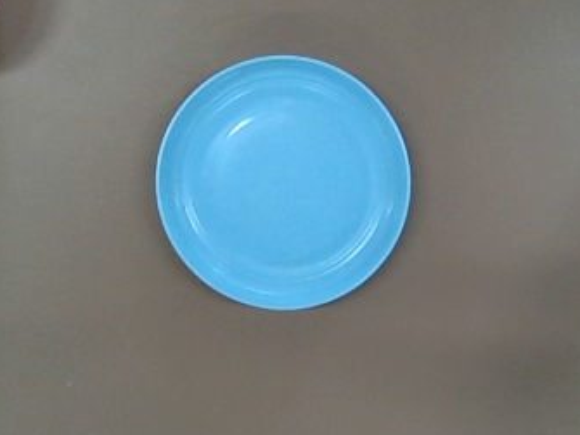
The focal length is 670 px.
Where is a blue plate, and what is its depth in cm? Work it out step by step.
Location: (283, 184)
Edge pixels: (156, 182), (409, 182)
Apparent size = 409 - 156 = 253 px
Actual size ≈ 20.1 cm
Distance = focal length × actual size / apparent size = 670 × 20.1 / 253 = 53.2 cm
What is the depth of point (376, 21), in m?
0.53
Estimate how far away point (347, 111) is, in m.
0.53
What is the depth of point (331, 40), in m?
0.53
